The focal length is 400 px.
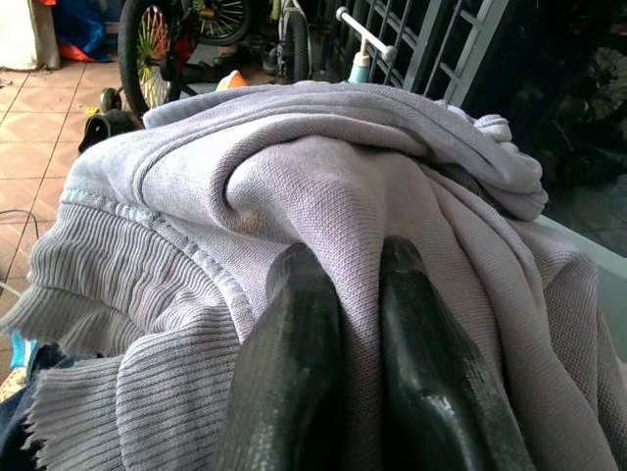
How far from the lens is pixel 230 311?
0.334 ft

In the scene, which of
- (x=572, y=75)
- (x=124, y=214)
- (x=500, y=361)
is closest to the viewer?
(x=500, y=361)

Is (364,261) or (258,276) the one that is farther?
(258,276)

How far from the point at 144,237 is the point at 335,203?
0.07m

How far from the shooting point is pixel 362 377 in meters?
0.06

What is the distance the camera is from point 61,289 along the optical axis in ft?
0.42

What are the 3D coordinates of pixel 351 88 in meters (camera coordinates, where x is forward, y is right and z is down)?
(0.143, 0.014, -0.050)

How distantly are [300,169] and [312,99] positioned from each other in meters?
0.05

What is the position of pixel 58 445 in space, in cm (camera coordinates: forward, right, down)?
(7.7, -4.9, 4.2)

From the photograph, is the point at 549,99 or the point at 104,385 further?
the point at 549,99

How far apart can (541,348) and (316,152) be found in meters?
0.07

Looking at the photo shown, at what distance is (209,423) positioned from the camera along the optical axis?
0.271 feet

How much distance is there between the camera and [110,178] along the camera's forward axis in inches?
4.93

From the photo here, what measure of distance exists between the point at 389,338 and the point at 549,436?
55 mm

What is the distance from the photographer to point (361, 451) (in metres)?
0.06

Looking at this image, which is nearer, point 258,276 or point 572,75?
point 258,276

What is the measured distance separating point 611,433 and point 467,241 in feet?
0.20

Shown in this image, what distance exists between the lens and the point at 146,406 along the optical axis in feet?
0.26

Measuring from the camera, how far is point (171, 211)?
0.11 metres

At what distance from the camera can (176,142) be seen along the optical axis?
0.12m

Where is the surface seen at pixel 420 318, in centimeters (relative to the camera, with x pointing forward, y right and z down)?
(6.2, 1.7, 1.4)

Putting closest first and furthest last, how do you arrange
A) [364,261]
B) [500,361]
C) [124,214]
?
[364,261] < [500,361] < [124,214]

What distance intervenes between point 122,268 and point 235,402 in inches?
3.38
